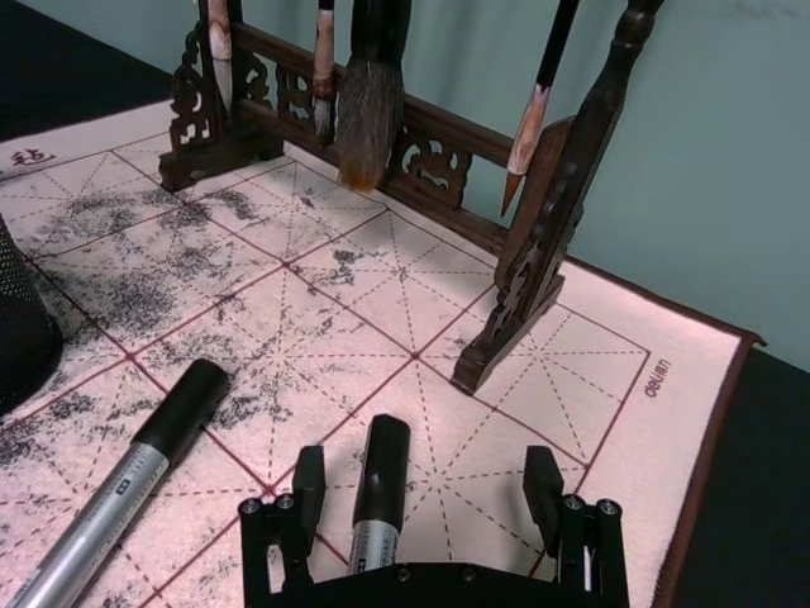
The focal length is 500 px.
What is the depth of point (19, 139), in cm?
38.1
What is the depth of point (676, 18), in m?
0.265
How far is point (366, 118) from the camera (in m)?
0.239
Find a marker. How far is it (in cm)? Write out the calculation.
Position in the image: (161, 442)
Edges: (103, 480), (140, 507)
Size in the image = √((140 − 103)² + (507 − 480)²) = 46 px
True size ≈ 1.7 cm
Depth = focal length × true size ÷ size in the image = 500 × 1.7 ÷ 46 = 18.5 cm
